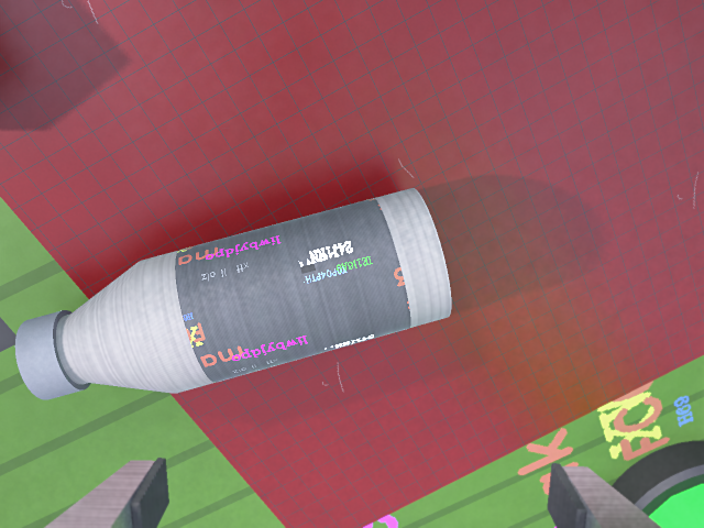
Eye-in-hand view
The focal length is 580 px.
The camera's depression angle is 64°.
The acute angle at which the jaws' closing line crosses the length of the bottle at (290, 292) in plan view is 13°.
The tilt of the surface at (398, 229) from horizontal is 51°.
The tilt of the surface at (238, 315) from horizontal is 19°.
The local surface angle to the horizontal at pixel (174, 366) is 8°.
